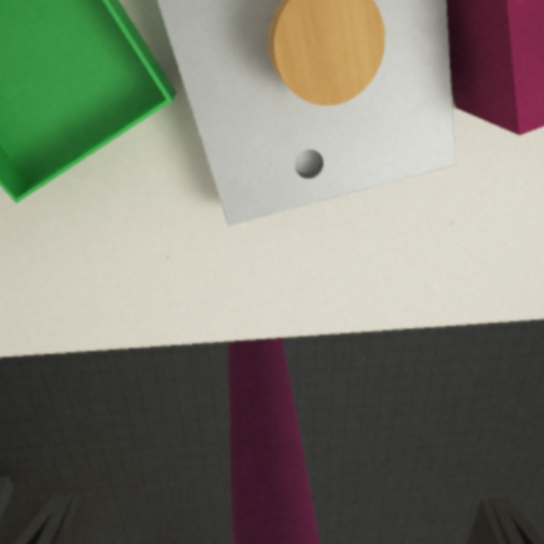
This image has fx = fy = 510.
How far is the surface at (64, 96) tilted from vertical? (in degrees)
About 90°.
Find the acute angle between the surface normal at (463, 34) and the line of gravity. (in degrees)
About 90°.
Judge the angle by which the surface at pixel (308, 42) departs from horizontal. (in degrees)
About 0°.
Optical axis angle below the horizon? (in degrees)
About 64°.
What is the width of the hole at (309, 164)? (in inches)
About 0.5 inches.
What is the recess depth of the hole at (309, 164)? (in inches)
About 0.4 inches.
